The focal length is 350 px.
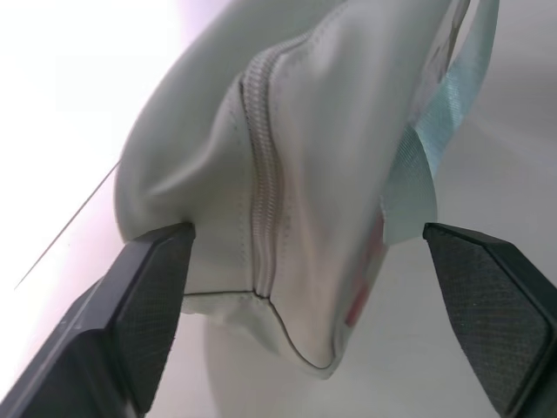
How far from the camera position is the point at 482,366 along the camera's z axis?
0.076 meters

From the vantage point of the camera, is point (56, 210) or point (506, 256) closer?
point (506, 256)

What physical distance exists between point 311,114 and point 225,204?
0.121ft

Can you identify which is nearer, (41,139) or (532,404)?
(532,404)

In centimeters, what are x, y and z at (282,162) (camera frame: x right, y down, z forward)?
(0.1, -1.2, 8.9)

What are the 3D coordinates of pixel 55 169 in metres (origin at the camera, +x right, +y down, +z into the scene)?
(-0.181, -0.034, 0.275)

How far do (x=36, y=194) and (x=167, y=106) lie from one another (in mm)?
231

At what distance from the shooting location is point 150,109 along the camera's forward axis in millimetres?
95

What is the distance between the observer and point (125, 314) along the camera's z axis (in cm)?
6.2

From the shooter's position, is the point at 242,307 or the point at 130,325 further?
the point at 242,307

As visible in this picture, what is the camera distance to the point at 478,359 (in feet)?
0.255

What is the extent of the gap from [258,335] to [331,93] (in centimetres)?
11.3

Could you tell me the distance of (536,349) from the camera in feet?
0.201

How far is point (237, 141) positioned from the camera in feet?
0.289

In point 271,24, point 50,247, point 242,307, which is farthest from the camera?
point 50,247

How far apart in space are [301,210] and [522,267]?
0.051 m

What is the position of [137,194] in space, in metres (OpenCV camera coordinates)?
(-0.040, -0.005, 0.097)

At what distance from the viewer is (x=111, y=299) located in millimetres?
62

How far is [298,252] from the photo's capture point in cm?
10.6

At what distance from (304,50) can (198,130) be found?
3.4cm

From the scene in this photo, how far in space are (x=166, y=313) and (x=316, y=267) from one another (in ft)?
0.159

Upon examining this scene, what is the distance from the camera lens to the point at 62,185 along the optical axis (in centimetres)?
26.7

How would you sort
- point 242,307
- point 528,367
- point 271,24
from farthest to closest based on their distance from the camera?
point 242,307 > point 271,24 > point 528,367
